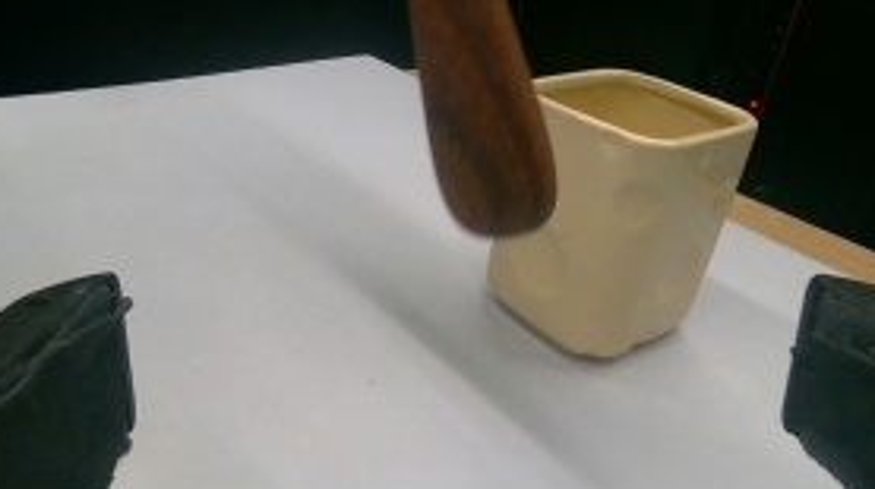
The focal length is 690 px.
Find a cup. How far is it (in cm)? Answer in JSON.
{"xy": [595, 276], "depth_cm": 28.6}
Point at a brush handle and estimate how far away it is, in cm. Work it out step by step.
Location: (484, 115)
Edges: (419, 62), (517, 38)
Size in pixels = sqrt((517 - 419)^2 + (62 - 38)^2) = 101 px
Physical size: about 2.5 cm
Distance from the camera = focal length * physical size / size in pixels = 690 * 2.5 / 101 = 17.1 cm
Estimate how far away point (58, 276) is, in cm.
33.3
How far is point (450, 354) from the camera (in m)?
0.310
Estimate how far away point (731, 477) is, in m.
0.261
